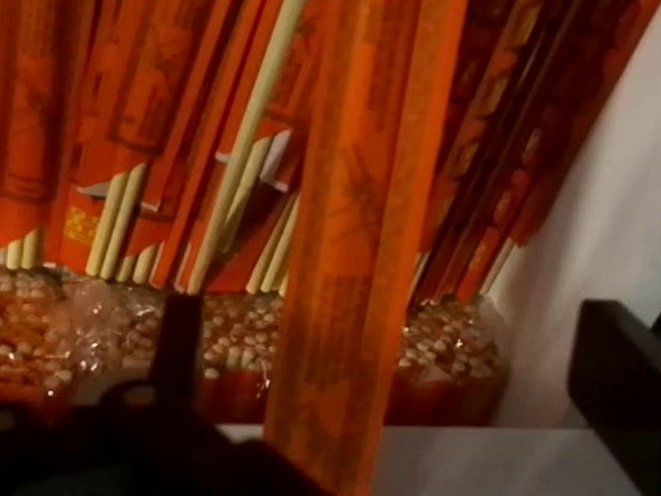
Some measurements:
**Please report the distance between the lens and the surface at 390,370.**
The depth is 17.7 centimeters.

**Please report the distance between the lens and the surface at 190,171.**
The depth is 27.6 centimeters.

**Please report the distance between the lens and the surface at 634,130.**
The depth is 28.1 centimeters.

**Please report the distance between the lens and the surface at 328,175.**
The depth is 16.6 centimeters.

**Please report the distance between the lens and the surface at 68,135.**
The depth is 26.3 centimeters.

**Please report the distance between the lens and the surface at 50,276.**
The depth is 29.2 centimeters.

